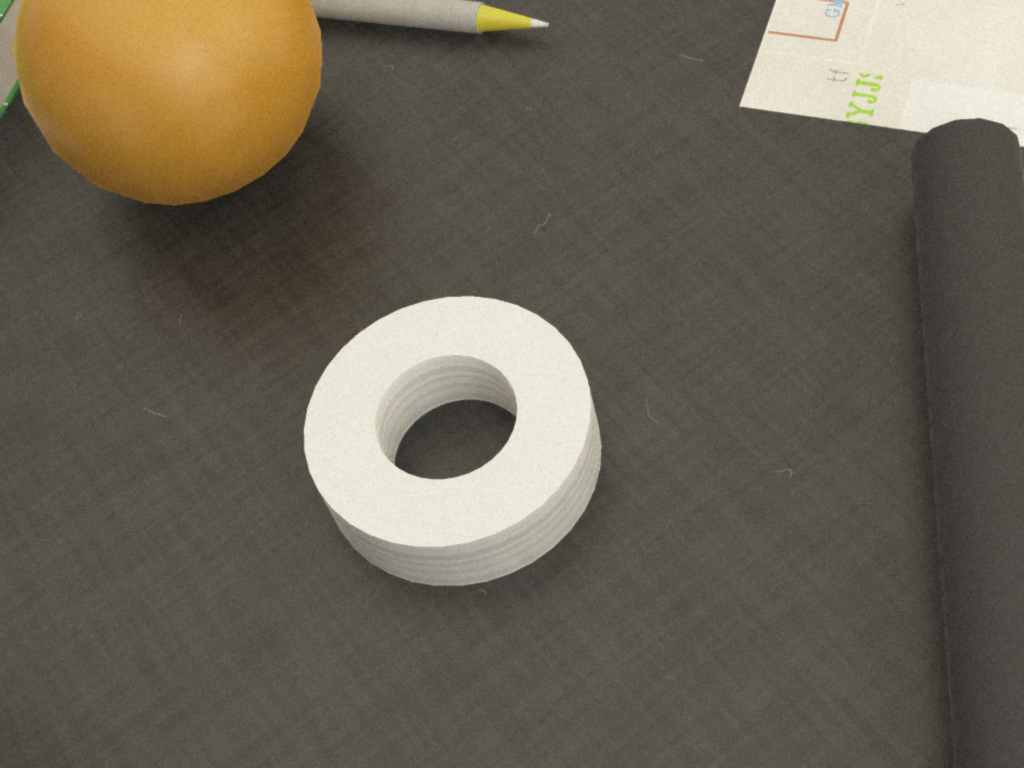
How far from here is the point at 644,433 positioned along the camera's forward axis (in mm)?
375

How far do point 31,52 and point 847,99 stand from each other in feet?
0.656

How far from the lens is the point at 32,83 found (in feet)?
1.297

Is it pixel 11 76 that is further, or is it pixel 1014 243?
pixel 11 76

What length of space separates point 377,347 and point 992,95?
16.6 cm

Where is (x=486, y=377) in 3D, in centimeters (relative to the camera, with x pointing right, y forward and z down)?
(-0.6, 37.7, -0.1)

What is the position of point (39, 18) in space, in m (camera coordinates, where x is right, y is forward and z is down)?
(-0.111, 0.390, -0.086)

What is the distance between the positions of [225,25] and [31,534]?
0.127m

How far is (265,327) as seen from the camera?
0.410m

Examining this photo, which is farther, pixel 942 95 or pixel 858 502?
pixel 942 95

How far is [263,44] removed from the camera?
39.1cm

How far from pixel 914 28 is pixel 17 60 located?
0.739 feet

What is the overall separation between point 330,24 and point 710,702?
0.227 meters

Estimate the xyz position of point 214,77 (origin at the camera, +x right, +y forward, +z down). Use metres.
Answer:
(-0.069, 0.386, -0.071)

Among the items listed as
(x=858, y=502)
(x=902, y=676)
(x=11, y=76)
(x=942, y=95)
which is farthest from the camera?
(x=11, y=76)

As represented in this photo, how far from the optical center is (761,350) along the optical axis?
38.2 centimetres

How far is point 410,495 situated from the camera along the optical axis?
355 millimetres

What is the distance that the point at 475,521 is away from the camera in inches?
13.73

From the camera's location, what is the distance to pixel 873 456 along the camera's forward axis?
36.3cm

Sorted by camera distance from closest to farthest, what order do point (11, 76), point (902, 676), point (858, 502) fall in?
point (902, 676) → point (858, 502) → point (11, 76)

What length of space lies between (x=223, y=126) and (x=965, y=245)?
17.3cm

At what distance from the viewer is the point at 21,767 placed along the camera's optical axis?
1.171 ft

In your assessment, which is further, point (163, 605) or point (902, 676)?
point (163, 605)
